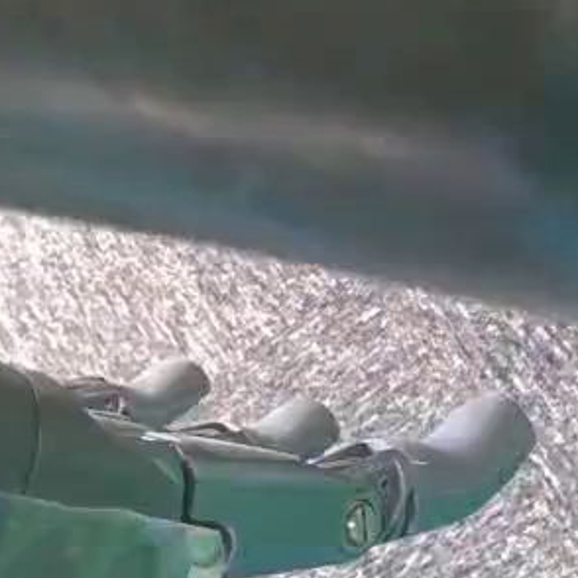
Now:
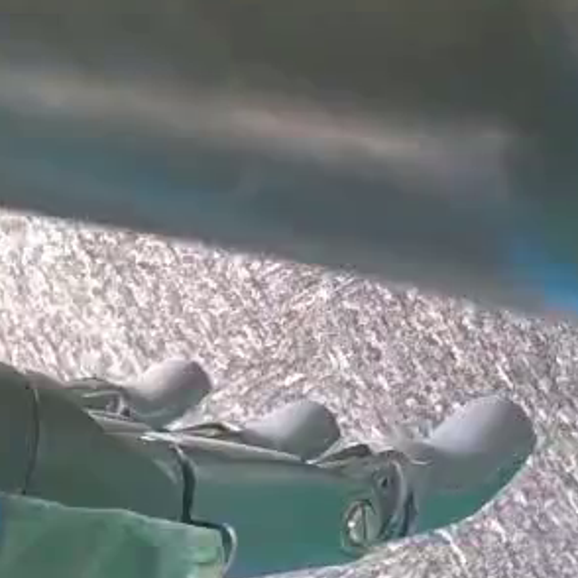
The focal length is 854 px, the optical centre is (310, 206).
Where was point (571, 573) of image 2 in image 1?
out of view
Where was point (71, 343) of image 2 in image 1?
[143, 293]
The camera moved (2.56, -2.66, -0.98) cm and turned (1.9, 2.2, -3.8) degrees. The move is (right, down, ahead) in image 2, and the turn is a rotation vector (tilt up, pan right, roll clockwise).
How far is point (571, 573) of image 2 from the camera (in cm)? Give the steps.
In image 1: out of view, so can't triangulate
Estimated depth ≈ 56.8 cm
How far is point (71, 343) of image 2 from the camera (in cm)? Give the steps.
In image 1: (143, 293)
Lens distortion: small
Without the rotation = (143, 293) rotated by (-1.9, -2.2, 3.8) degrees = (102, 310)
Shift in y = 310 - 343 = -33 px
Pixels from centre = 310 - 206 = 104 px
Depth = (focal length × move down - pixels from centre × move ahead) / shift = (854 × (-2.66) - 104 × (-0.98)) / (-33) = (-2271.64 - (-101.92)) / (-33) = -2169.72 / (-33) = 65.7 cm
